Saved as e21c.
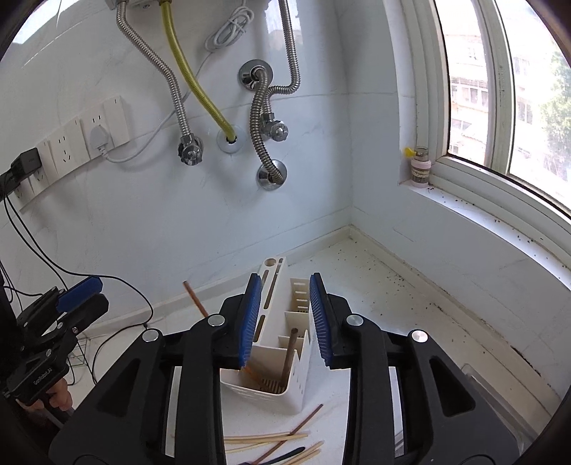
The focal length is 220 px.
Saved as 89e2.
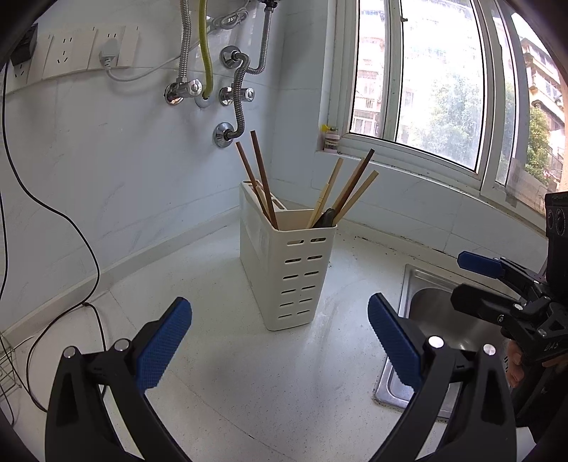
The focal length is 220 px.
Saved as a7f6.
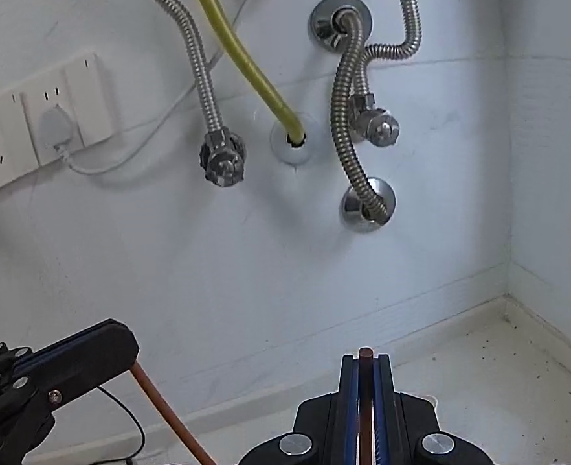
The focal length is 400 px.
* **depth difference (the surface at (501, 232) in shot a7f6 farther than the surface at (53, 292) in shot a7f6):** 10.5cm
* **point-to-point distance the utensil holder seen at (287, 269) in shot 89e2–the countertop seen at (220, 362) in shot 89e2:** 15.5cm
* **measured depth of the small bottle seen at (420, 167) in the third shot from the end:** 36.0cm
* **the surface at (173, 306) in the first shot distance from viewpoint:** 46.4cm
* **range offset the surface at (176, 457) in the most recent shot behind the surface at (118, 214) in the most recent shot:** 7.8cm
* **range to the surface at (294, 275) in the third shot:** 46.2cm
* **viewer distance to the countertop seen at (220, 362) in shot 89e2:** 24.8cm
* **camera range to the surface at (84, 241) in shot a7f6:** 39.3cm
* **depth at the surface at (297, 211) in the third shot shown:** 43.4cm
